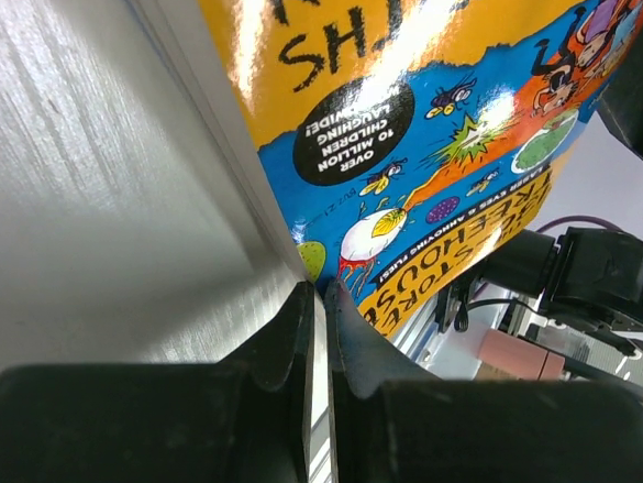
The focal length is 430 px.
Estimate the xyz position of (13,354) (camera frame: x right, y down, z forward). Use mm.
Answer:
(-60, 22, 82)

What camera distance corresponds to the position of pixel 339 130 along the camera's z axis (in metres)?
0.102

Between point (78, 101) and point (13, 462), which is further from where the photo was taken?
point (78, 101)

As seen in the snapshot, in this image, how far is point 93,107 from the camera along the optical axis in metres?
0.078

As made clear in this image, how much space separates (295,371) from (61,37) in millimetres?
69

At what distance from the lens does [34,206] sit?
0.248 feet

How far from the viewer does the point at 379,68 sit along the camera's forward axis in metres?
0.096

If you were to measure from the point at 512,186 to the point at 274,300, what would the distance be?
107mm

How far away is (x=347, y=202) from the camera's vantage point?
4.83 inches

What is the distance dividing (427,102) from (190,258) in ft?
0.245

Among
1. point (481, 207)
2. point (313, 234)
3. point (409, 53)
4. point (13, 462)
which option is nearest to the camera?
point (13, 462)

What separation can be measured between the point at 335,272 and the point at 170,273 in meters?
0.055

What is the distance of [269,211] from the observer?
0.386ft

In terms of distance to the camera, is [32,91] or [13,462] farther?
[32,91]

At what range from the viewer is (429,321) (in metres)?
0.381

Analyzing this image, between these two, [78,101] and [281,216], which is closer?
[78,101]

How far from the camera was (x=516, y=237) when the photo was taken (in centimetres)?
40.8

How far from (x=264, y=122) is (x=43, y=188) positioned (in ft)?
0.143

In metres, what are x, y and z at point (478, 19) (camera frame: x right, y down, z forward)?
(0.038, -0.053, 0.102)

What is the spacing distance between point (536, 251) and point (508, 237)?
0.211 metres

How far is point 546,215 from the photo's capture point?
69.5 cm

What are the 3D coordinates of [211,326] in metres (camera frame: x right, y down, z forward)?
(-0.034, 0.026, 0.131)

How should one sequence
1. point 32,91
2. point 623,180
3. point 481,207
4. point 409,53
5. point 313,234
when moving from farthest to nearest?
point 623,180
point 481,207
point 313,234
point 409,53
point 32,91
